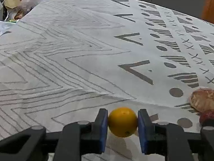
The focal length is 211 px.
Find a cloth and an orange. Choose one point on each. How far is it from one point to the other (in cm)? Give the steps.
Cloth: at (70, 56), depth ≈ 24.8 cm
Orange: at (123, 122), depth ≈ 13.3 cm
Gap across the image ≈ 7.9 cm
Depth gap = 24.8 - 13.3 = 11.5 cm
Straight-line distance = sqrt(gap across the image^2 + depth gap^2) = sqrt(7.9^2 + 11.5^2) = 14.0 cm
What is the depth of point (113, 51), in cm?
28.3
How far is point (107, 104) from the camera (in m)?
0.205
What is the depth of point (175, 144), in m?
0.082
